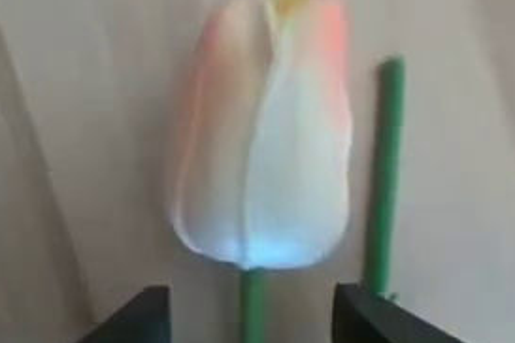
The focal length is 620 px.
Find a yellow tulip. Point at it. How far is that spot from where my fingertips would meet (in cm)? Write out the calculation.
Where the fingertips would meet: pixel (260, 310), depth ≈ 10.9 cm
Yellow tulip: pixel (261, 144), depth ≈ 11.6 cm
Forward = object depth − fingertip depth = 11.6 − 10.9 = 0.7 cm
Right of the fingertips ≈ 0.1 cm
Down from the fingertips ≈ -3.0 cm
Straight-line distance = √(forward² + right² + down²) = √(0.7² + 0.1² + (-3.0)²) = 3.1 cm
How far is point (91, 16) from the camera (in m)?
0.15
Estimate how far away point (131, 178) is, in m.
0.15
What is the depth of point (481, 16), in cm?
15.1
